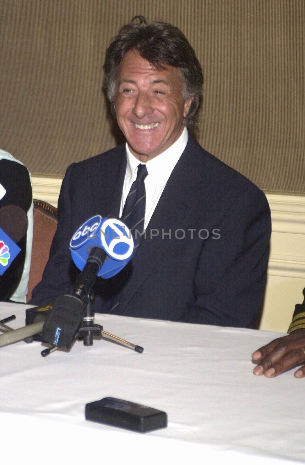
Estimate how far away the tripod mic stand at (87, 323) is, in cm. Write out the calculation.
Edge pixels: (41, 351), (143, 351)
Real size parallel to the image plane ≈ 15.6 cm
Size in pixels = 143 - 41 = 102 px
Focal length ≈ 1150 px
Depth = focal length × real size / size in pixels = 1150 × 15.6 / 102 = 175.9 cm
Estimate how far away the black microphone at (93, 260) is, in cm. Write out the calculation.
Edge pixels: (123, 223), (42, 341)
Real size parallel to the image plane ≈ 20.4 cm
Size in pixels = √((123 - 42)² + (341 - 223)²) = 143 px
Depth = focal length × real size / size in pixels = 1150 × 20.4 / 143 = 164.1 cm
